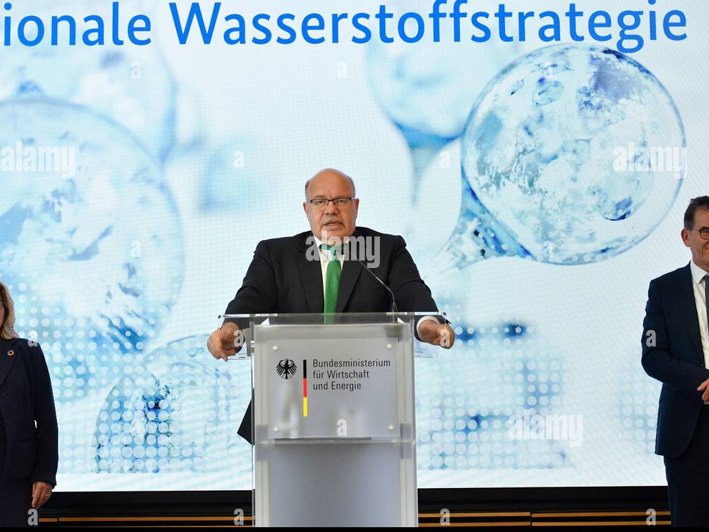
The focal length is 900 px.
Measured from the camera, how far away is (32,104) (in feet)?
14.8

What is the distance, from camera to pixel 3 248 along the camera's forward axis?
176 inches

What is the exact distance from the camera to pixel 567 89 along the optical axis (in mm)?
4499

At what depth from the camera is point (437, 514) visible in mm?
4419

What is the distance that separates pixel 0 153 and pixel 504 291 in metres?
2.60

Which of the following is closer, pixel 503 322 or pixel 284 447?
pixel 284 447

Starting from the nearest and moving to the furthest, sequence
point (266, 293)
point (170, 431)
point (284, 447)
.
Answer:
point (284, 447), point (266, 293), point (170, 431)

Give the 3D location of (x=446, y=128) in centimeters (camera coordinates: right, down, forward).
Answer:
(46, -68, 451)

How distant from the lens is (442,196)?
449 centimetres

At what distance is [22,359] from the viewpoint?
151 inches

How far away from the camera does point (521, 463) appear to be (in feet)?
14.5

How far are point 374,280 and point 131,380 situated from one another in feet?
5.18

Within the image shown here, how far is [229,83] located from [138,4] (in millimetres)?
613

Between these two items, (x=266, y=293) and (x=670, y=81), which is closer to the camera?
(x=266, y=293)

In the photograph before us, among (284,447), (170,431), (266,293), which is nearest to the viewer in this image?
(284,447)

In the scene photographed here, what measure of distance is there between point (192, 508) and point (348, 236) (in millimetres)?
1716

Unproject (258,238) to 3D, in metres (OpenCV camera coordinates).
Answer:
(-0.48, -0.13, 4.49)

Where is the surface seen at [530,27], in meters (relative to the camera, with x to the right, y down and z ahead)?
(0.87, -1.19, 4.52)

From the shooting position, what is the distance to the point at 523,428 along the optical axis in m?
4.40

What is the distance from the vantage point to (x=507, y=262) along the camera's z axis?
446cm

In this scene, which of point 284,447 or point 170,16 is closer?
point 284,447

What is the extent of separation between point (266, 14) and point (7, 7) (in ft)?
4.27
